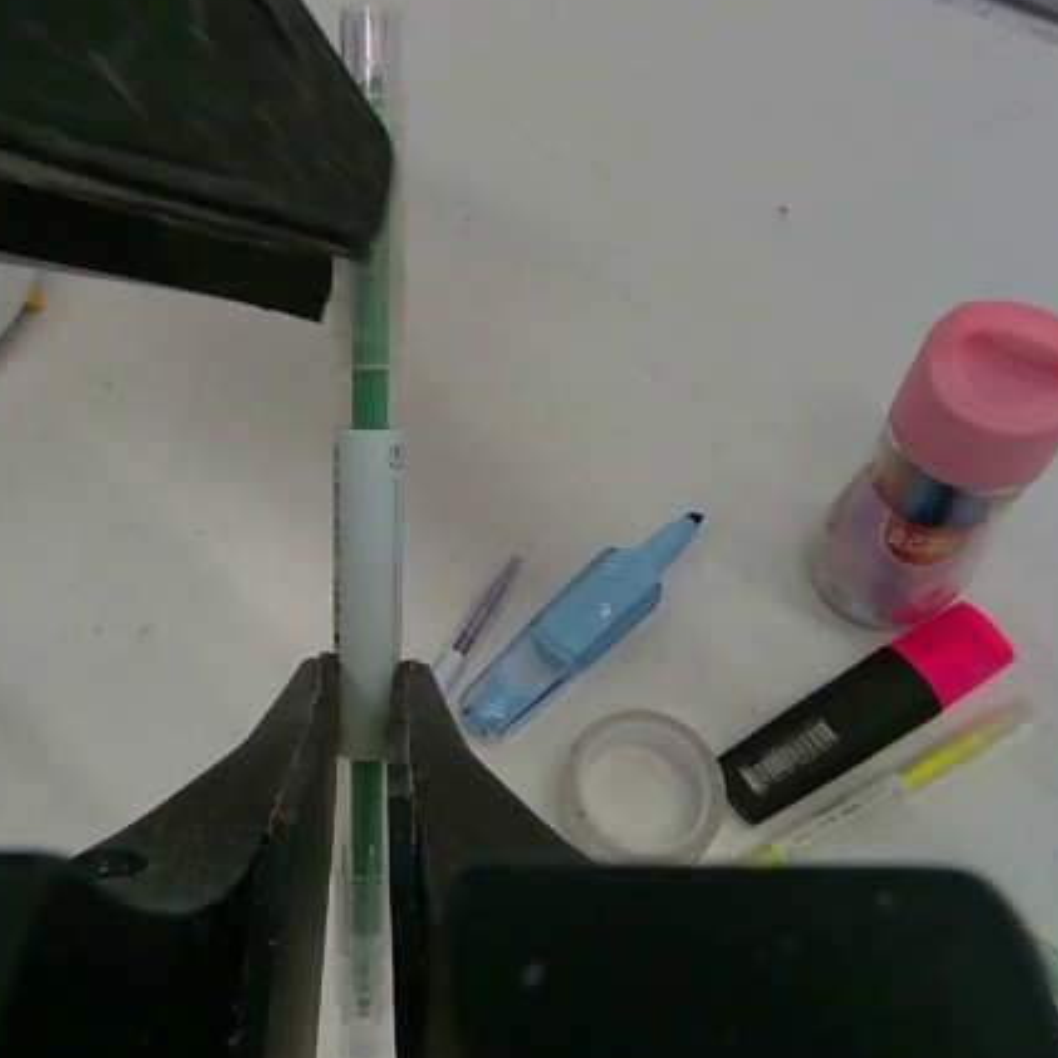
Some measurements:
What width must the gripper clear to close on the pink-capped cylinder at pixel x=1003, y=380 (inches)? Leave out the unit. 1.6
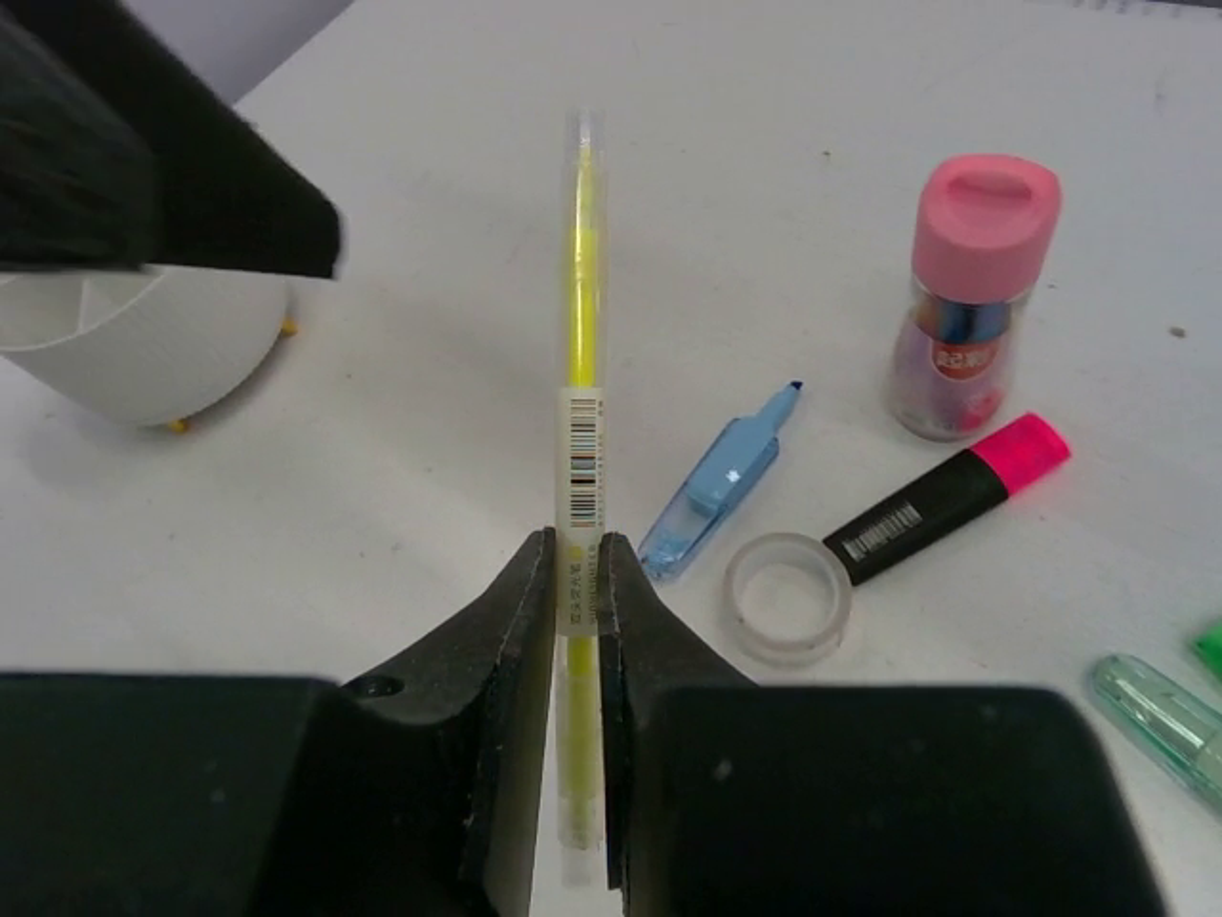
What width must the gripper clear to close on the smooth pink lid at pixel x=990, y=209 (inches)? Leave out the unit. 1.6
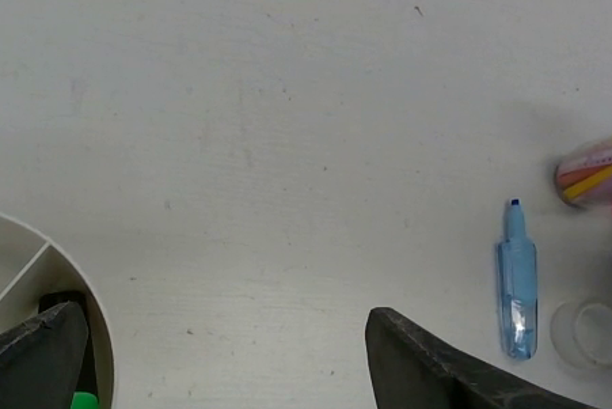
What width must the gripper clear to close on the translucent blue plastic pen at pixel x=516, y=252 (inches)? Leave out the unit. 1.0
